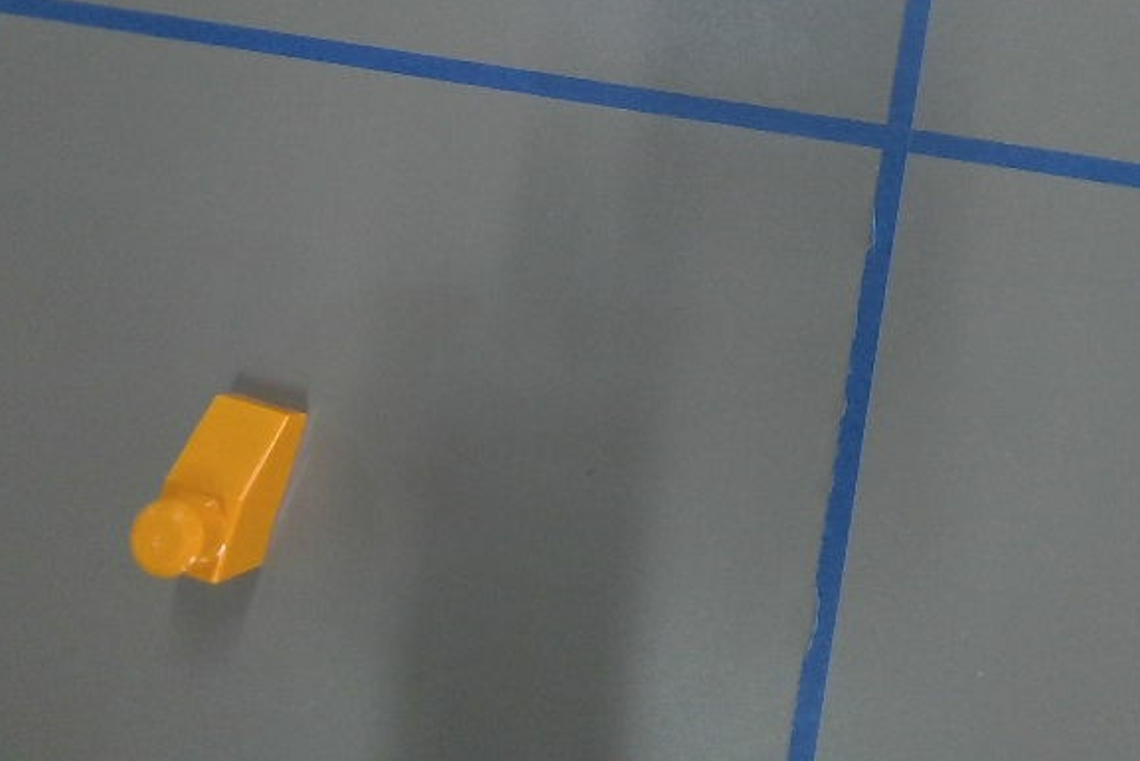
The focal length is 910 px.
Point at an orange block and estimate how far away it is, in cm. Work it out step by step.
Location: (204, 532)
Edge pixels: (188, 573), (243, 398)
Apparent size = sqrt((243 - 188)^2 + (573 - 398)^2) = 183 px
Physical size: about 6.7 cm
Distance from the camera = focal length * physical size / apparent size = 910 * 6.7 / 183 = 33.3 cm
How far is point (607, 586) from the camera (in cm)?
35.8
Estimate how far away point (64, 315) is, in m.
0.383
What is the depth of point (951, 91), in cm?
37.1
